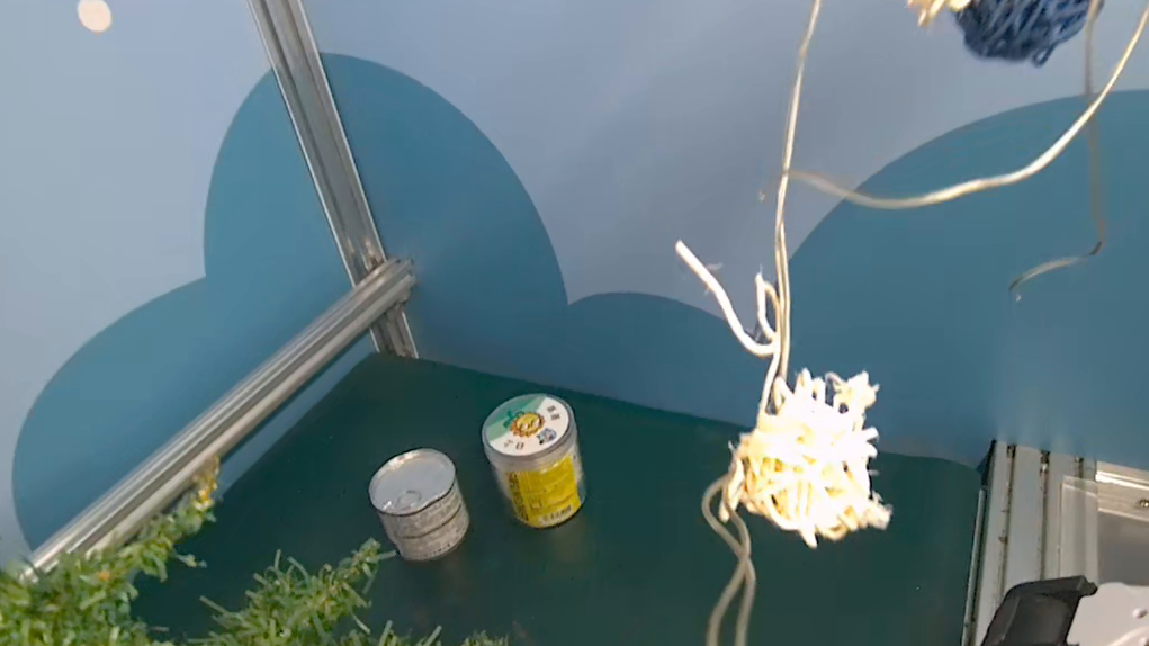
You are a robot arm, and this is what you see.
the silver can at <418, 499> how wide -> around 2.7 inches
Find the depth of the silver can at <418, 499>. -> around 25.8 inches
